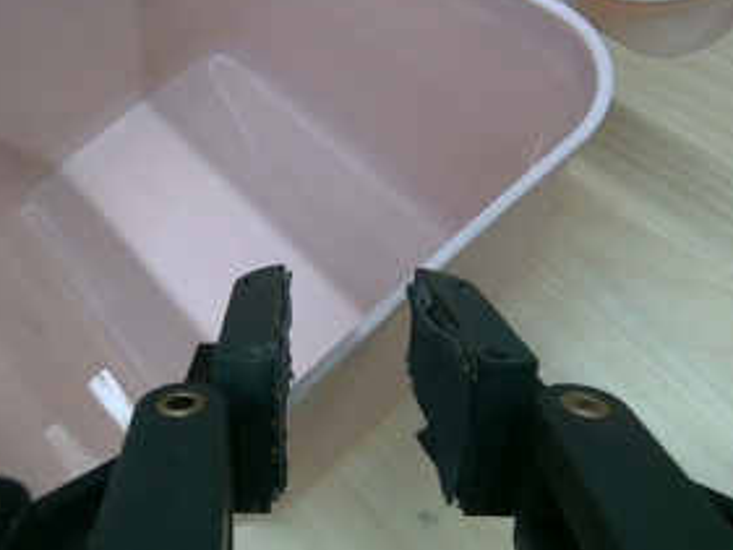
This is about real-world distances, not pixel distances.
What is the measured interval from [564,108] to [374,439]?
0.138 m

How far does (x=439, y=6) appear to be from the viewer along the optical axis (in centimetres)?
15.7

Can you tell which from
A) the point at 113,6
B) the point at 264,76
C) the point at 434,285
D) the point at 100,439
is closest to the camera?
the point at 434,285

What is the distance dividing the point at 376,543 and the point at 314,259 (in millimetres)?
116

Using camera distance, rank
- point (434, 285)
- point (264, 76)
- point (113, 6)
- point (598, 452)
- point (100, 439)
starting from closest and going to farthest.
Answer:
point (598, 452)
point (434, 285)
point (100, 439)
point (113, 6)
point (264, 76)

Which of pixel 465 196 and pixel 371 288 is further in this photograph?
pixel 371 288

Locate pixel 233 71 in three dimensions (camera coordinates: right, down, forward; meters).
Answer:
(-0.070, -0.107, 0.293)

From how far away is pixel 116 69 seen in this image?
267 millimetres

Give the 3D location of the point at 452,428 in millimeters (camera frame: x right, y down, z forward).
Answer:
(12, 21, 81)

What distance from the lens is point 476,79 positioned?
0.544 ft

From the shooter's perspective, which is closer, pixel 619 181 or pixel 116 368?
pixel 116 368

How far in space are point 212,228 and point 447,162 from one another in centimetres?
11.3

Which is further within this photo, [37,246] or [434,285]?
[37,246]

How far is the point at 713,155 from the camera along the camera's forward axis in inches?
10.29

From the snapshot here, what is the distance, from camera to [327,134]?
10.76 inches

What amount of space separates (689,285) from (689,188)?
0.147 feet

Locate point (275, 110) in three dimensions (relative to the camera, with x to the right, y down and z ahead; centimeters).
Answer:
(-4.6, -8.3, 28.2)

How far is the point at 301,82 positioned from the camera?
27.1cm

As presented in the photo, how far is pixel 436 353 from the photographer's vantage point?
0.282 ft

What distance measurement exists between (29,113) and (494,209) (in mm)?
243

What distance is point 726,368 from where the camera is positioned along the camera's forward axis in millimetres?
226

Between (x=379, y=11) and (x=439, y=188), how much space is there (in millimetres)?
75

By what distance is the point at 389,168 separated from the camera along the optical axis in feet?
0.836
